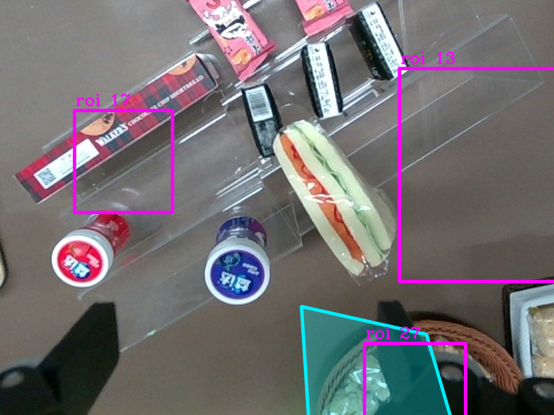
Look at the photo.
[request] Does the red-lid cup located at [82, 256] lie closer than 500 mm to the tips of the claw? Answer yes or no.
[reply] Yes.
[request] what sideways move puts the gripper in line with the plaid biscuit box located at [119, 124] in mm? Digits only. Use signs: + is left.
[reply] 159
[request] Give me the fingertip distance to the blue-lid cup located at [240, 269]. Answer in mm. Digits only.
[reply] 218
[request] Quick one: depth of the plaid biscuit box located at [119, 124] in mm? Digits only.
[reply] 463
